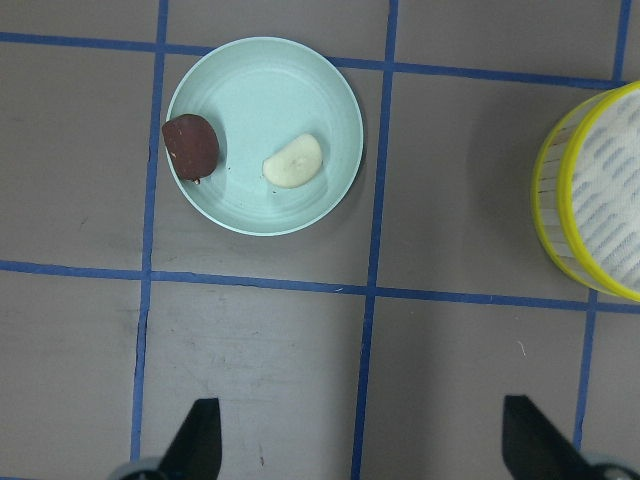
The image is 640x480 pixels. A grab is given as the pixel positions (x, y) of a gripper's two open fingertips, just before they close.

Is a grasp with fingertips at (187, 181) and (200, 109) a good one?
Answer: No

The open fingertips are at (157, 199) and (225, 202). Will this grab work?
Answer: No

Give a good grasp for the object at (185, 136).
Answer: [[157, 123], [230, 133]]

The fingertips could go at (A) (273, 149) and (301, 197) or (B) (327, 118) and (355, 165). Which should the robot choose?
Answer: A

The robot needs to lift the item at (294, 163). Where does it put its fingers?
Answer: [[278, 142], [313, 192]]

